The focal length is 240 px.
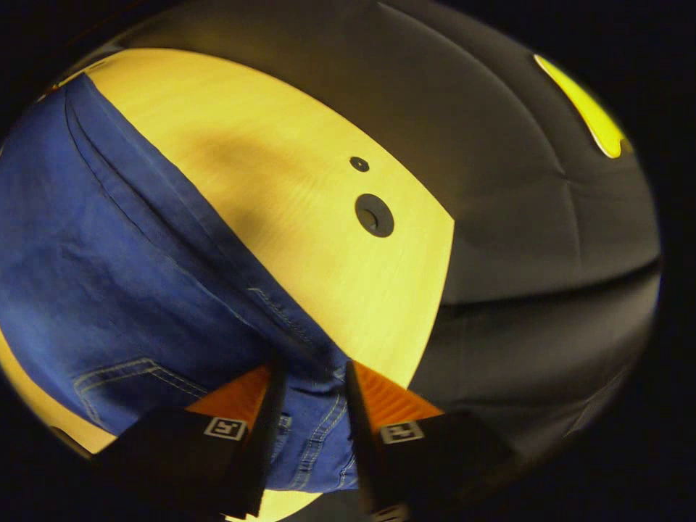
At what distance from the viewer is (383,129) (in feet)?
0.882

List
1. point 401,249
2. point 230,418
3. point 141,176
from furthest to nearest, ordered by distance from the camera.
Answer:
point 401,249 → point 141,176 → point 230,418

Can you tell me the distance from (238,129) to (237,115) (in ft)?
0.097

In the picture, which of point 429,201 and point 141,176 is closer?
point 141,176

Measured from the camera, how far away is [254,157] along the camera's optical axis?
17.4 centimetres

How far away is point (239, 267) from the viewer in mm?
137

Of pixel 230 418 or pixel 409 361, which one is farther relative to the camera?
pixel 409 361

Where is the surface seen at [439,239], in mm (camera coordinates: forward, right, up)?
(288, 121, 32)

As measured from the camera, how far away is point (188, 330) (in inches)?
4.13

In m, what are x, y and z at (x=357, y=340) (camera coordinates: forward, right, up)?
(0.178, 0.009, -0.072)

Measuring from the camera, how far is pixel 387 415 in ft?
0.255

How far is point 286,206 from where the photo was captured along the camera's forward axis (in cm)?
17.7

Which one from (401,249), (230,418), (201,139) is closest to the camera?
(230,418)

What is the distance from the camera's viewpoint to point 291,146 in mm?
200

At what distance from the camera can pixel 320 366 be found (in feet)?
0.466

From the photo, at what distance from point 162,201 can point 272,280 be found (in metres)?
0.099

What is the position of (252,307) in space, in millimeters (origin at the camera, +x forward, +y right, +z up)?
(132, -58, -32)

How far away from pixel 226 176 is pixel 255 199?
34 mm

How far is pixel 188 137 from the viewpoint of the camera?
14.3 centimetres

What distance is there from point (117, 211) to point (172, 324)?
0.305 ft

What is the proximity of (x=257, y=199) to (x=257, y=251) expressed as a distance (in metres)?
0.048

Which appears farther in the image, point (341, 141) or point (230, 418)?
point (341, 141)

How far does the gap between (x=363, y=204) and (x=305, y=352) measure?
6.48 inches
